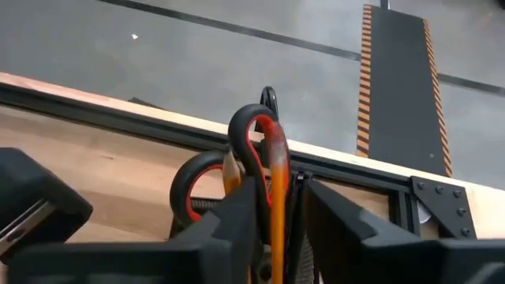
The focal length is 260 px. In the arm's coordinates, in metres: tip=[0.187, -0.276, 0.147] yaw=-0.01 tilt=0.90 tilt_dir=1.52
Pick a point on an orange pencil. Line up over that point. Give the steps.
Orange pencil: at (275, 196)
Where the gripper would land: (282, 188)
Offset right in the picture ≈ -0.003 m
Offset up in the picture ≈ -0.004 m
Picture right, in the arm's axes = (cos(yaw), sin(yaw)) = (cos(-0.01), sin(-0.01)) = (1.000, -0.010)
Picture up, in the arm's axes = (-sin(yaw), cos(yaw)) = (0.010, 1.000)
Move = offset right × picture right + offset up × picture up = -0.003 × (1.000, -0.010) + (-0.004) × (0.010, 1.000) = (-0.003, -0.004) m
Target = tip + move = (0.187, -0.276) + (-0.003, -0.004) = (0.184, -0.280) m
Length of the move = √((-0.003)² + (-0.004)²) = 0.005 m
Lined up already (within 0.02 m)? 0.005 < 0.02, so yes
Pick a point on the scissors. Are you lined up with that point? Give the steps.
Scissors: at (236, 150)
Where the gripper would land: (282, 188)
Offset right in the picture ≈ -0.020 m
Offset up in the picture ≈ 0.016 m
Picture right, in the arm's axes = (cos(yaw), sin(yaw)) = (cos(-0.01), sin(-0.01)) = (1.000, -0.010)
Picture up, in the arm's axes = (-sin(yaw), cos(yaw)) = (0.010, 1.000)
Move = offset right × picture right + offset up × picture up = -0.020 × (1.000, -0.010) + 0.016 × (0.010, 1.000) = (-0.020, 0.016) m
Target = tip + move = (0.187, -0.276) + (-0.020, 0.016) = (0.167, -0.260) m
Length of the move = √((-0.020)² + 0.016²) = 0.026 m
Lined up (within 0.02 m)? 0.026 ≥ 0.02, so no
